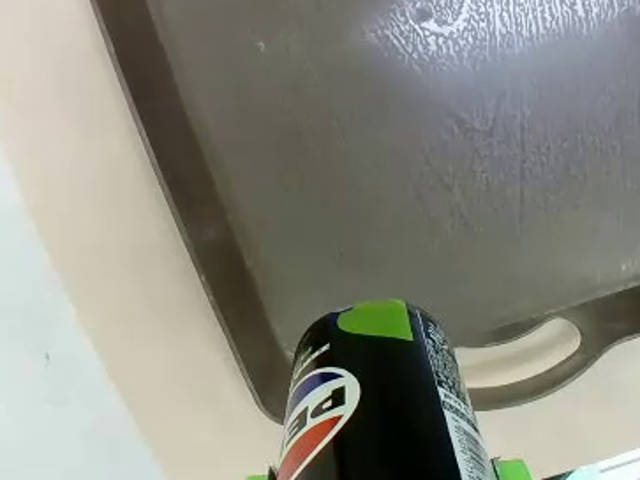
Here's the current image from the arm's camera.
**Question:** Is the surface at (524, 147) less than 0.8 m out from the lens?
**Answer:** Yes

**Question:** Taking depth into account, what's the distance between the surface at (219, 405) and the surface at (339, 461) (m)?
**Answer:** I get 0.274 m.

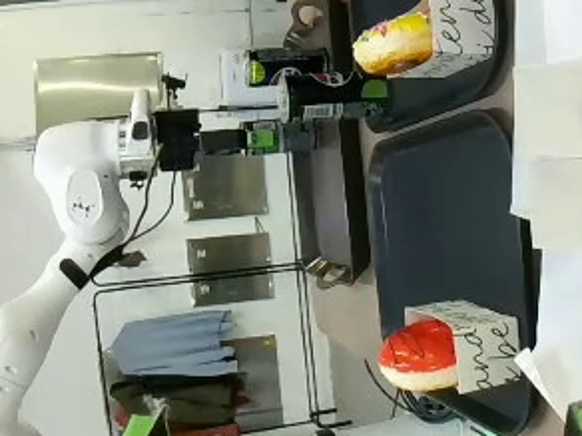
**Question:** Is the surface at (463, 371) less than 0.7 m out from the lens?
**Answer:** Yes

**Question:** Taking depth into account, what's the distance between the surface at (26, 28) and the surface at (459, 162) (m)?
**Answer:** I get 4.362 m.

